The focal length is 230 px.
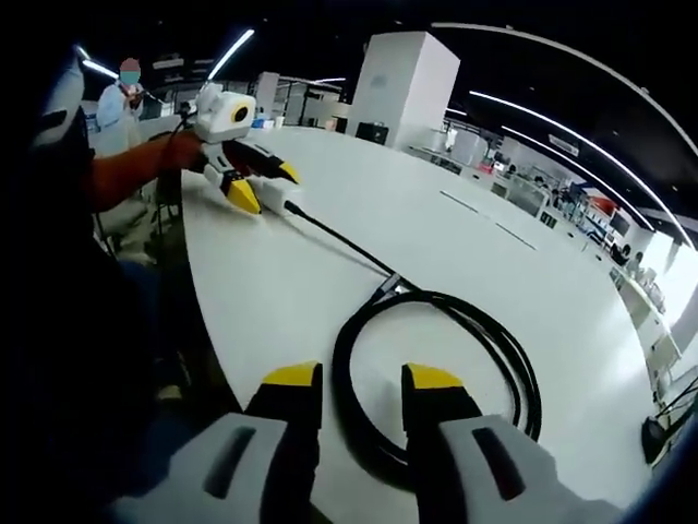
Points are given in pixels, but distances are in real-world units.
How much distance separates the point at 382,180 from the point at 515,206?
76.0 cm

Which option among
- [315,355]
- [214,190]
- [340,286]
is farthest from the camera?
[214,190]

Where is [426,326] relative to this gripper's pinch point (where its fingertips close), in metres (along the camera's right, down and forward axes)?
(0.041, -0.009, 0.047)

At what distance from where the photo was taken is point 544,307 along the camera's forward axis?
0.243 metres

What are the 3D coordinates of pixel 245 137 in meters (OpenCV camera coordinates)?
(-0.178, -0.205, 0.289)

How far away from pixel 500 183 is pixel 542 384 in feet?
7.863

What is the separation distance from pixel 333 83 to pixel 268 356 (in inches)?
299.28

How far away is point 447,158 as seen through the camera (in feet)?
7.439

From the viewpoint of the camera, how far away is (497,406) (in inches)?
4.72

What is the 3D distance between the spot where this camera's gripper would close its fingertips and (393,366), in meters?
0.017

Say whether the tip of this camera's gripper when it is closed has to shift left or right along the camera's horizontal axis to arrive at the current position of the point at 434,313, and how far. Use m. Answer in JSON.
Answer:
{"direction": "right", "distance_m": 0.052}

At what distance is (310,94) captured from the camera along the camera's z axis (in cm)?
534.4

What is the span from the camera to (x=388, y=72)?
227.9 cm

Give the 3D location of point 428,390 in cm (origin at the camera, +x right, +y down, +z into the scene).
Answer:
(2.9, 5.2, 8.6)

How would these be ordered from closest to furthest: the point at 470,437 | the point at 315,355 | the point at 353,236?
the point at 470,437 < the point at 315,355 < the point at 353,236

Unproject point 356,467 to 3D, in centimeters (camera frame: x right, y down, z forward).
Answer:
(-0.2, 9.7, 8.2)

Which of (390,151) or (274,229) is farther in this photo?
(390,151)

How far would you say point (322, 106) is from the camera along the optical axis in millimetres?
5409

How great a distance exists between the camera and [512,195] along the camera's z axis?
1.845 meters

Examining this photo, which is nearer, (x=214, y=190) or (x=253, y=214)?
(x=253, y=214)

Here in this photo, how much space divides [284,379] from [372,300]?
0.100 m

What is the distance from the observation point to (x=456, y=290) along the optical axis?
22.4 cm

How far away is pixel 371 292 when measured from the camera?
7.70 inches

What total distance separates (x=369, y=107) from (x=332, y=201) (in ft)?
10.402

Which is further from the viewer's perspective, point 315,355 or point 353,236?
point 353,236

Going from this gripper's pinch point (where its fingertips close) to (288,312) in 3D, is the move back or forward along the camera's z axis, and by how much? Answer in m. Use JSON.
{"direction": "forward", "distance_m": 0.029}

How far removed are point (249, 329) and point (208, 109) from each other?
0.913ft
